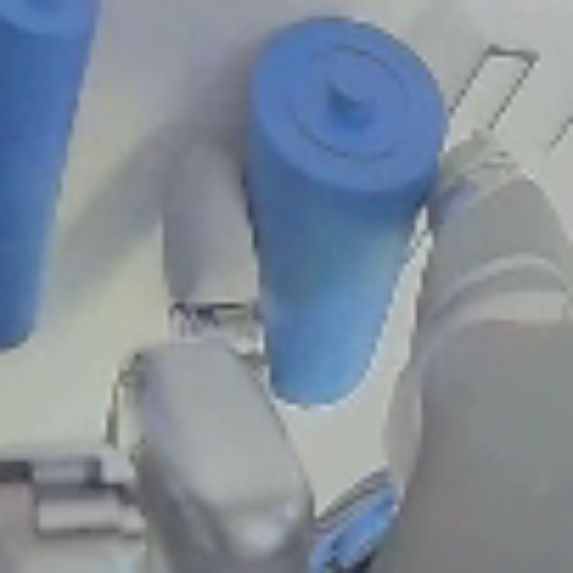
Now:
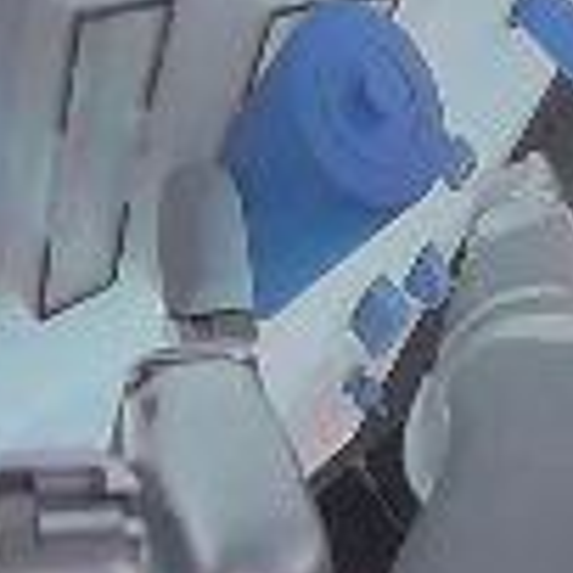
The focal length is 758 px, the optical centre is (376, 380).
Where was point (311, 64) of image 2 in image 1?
moved
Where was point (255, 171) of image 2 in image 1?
moved
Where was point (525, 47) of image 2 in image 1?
out of view
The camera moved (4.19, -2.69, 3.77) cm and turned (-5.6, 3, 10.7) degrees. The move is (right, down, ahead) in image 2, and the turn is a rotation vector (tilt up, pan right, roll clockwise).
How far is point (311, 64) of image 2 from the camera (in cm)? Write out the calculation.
Match in image 1: it moved, so can't triangulate
Depth: about 11.3 cm
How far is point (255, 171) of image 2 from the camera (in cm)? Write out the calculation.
Match in image 1: it moved, so can't triangulate
Depth: about 12.1 cm
